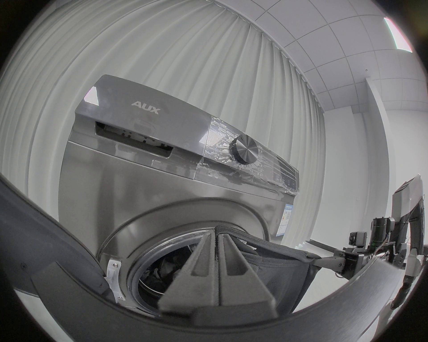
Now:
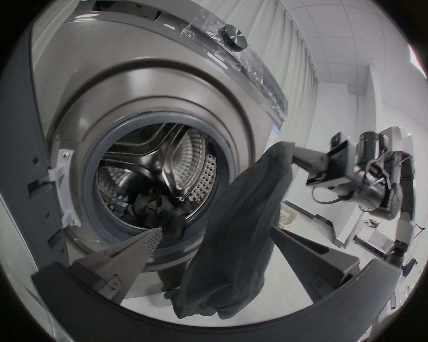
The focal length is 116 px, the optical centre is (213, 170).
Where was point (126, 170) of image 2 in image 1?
hidden
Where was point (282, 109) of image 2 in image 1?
[293, 188]
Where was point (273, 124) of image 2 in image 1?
[286, 204]
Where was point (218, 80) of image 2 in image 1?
[234, 199]
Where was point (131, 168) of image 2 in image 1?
hidden
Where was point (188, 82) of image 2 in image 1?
[209, 208]
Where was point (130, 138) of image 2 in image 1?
hidden
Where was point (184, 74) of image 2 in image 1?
[205, 203]
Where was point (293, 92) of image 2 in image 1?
[302, 135]
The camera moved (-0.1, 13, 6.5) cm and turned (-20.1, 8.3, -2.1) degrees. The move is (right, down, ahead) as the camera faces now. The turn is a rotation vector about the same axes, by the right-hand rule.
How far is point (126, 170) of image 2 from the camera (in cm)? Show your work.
Match in image 1: hidden, so can't triangulate
Depth by eye ≈ 38.0 cm
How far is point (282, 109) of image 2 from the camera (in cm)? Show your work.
Match in image 1: (293, 188)
Lens distortion: too large to triangulate
Depth by eye ≈ 29.2 cm
